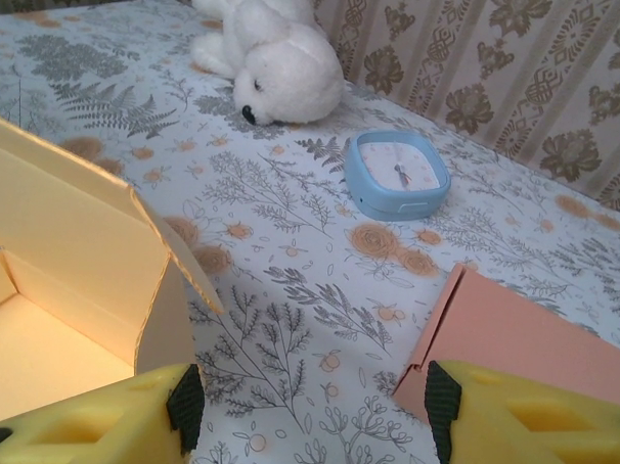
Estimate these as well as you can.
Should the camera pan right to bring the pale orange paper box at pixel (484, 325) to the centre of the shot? yes
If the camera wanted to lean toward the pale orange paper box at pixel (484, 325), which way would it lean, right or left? right
